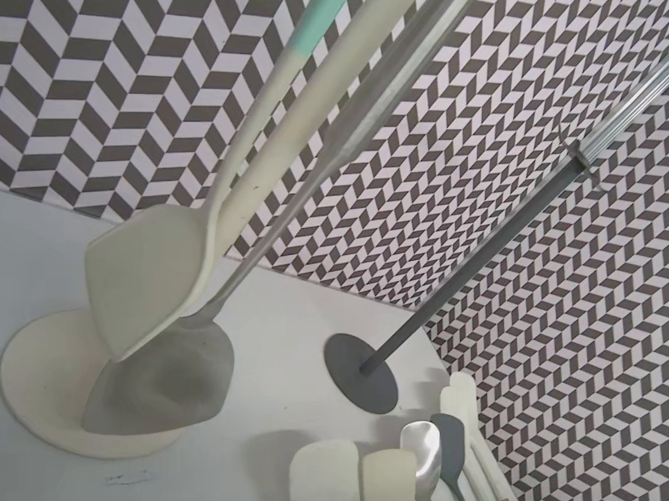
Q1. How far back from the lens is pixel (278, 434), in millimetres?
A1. Around 456 millimetres

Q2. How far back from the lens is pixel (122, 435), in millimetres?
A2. Around 359 millimetres

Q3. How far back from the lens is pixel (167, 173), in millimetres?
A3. Around 525 millimetres

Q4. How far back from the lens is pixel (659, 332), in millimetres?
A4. Around 603 millimetres

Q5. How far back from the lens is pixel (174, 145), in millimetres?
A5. Around 508 millimetres

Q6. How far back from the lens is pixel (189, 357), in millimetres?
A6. Around 327 millimetres

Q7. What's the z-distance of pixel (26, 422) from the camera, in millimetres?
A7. Around 329 millimetres

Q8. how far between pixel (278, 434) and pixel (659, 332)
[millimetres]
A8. Around 638 millimetres

